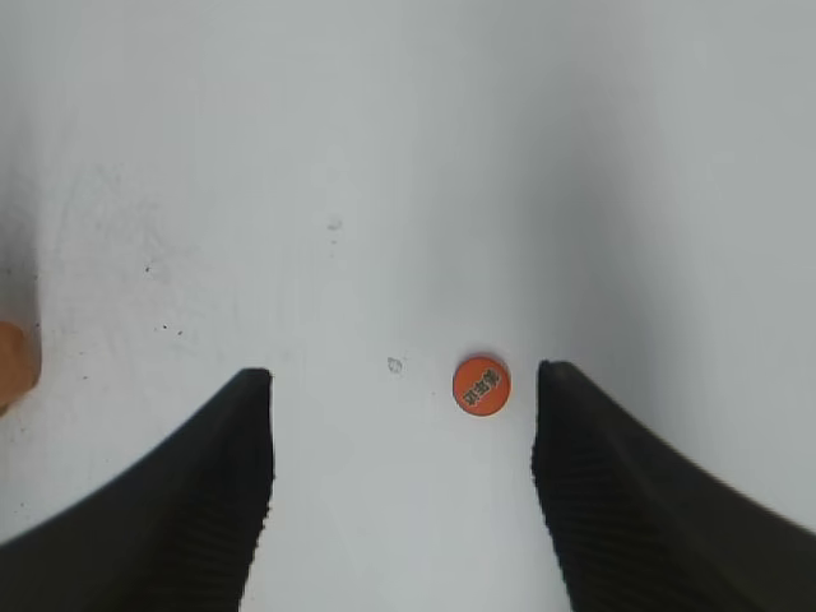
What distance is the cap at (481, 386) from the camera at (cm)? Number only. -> 31.1
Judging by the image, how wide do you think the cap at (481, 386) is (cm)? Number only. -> 2.9
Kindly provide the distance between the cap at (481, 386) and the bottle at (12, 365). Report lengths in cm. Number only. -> 25.7
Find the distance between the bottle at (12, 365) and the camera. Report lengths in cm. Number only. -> 34.7
